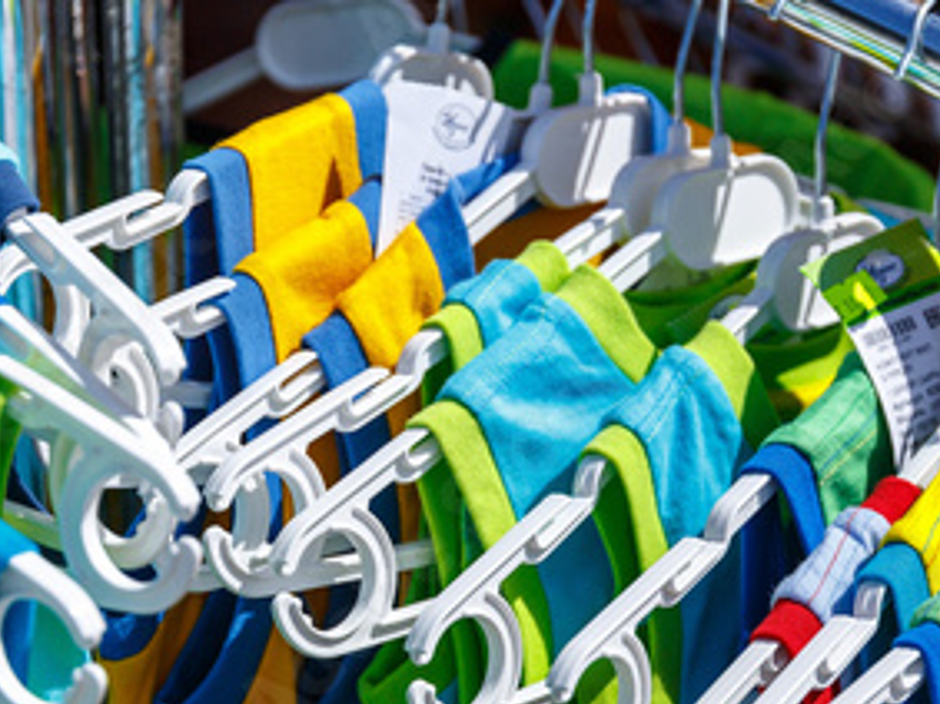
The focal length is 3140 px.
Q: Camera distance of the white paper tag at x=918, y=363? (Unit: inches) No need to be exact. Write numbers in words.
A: Thirty-one inches
